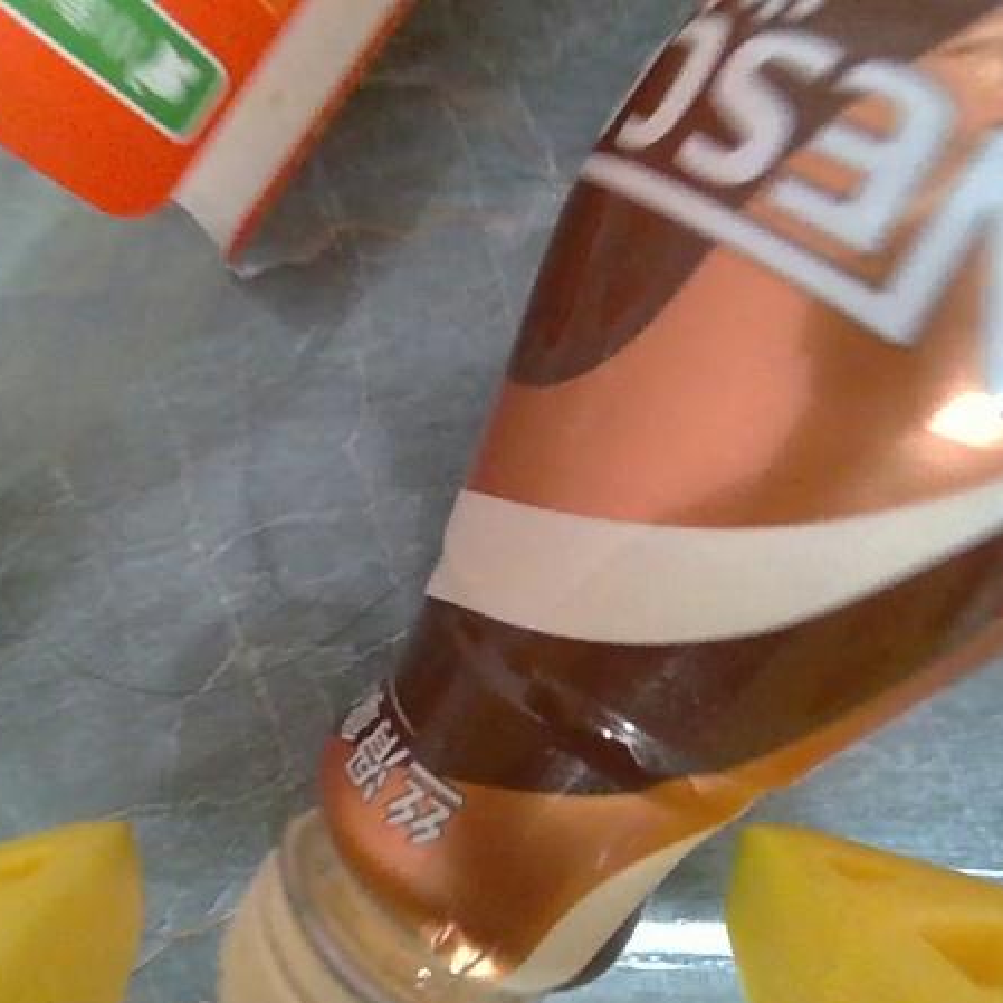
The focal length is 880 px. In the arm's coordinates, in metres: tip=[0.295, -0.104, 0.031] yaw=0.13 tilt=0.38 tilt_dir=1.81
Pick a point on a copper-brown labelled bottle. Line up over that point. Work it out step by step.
Copper-brown labelled bottle: at (787, 450)
Where the gripper would land: (431, 863)
Error right in the picture: about 0.025 m
Error up in the picture: about 0.042 m
Picture right, in the arm's axes = (cos(yaw), sin(yaw)) = (cos(0.13), sin(0.13)) = (0.992, 0.130)
Picture up, in the arm's axes = (-sin(yaw), cos(yaw)) = (-0.130, 0.992)
Move = error right * picture right + error up * picture up = 0.025 * (0.992, 0.130) + 0.042 * (-0.130, 0.992) = (0.019, 0.045) m
Target = tip + move = (0.295, -0.104) + (0.019, 0.045) = (0.314, -0.059) m
Distance to move = sqrt(0.019^2 + 0.045^2) = 0.049 m
Lined up to begin with (within 0.02 m)? 0.049 >= 0.02, so no
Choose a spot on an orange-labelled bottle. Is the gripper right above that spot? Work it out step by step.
Orange-labelled bottle: at (119, 90)
Where the gripper would land: (431, 863)
Error right in the picture: about -0.020 m
Error up in the picture: about 0.069 m
Picture right, in the arm's axes = (cos(yaw), sin(yaw)) = (cos(0.13), sin(0.13)) = (0.992, 0.130)
Picture up, in the arm's axes = (-sin(yaw), cos(yaw)) = (-0.130, 0.992)
Move = error right * picture right + error up * picture up = -0.020 * (0.992, 0.130) + 0.069 * (-0.130, 0.992) = (-0.029, 0.066) m
Target = tip + move = (0.295, -0.104) + (-0.029, 0.066) = (0.266, -0.038) m
Distance to move = sqrt((-0.029)^2 + 0.066^2) = 0.072 m
Lined up (within 0.02 m)? 0.072 >= 0.02, so no
